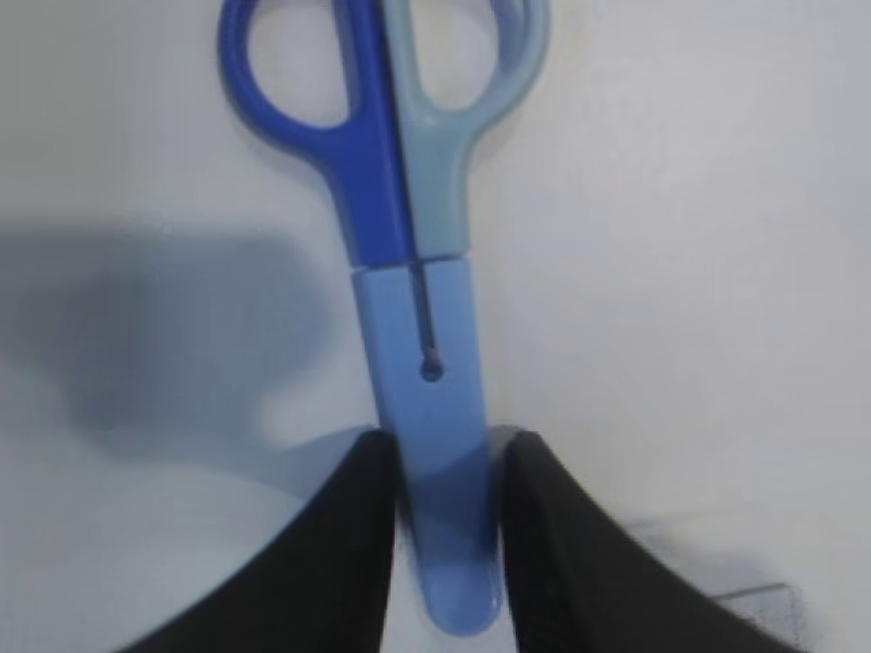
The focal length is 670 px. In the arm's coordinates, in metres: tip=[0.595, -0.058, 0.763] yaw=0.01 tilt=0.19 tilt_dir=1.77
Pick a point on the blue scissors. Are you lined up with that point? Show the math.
Blue scissors: at (395, 163)
Where the gripper would land: (448, 480)
Gap right in the image ≈ -0.008 m
Gap up in the image ≈ 0.056 m
Image right, in the arm's axes = (cos(yaw), sin(yaw)) = (cos(0.01), sin(0.01)) = (1.000, 0.010)
Image up, in the arm's axes = (-sin(yaw), cos(yaw)) = (-0.010, 1.000)
Move = gap right × image right + gap up × image up = -0.008 × (1.000, 0.010) + 0.056 × (-0.010, 1.000) = (-0.009, 0.056) m
Goal = tip + move = (0.595, -0.058) + (-0.009, 0.056) = (0.586, -0.002) m
Length of the move = √((-0.009)² + 0.056²) = 0.057 m
Lined up (within 0.02 m)? 0.057 ≥ 0.02, so no
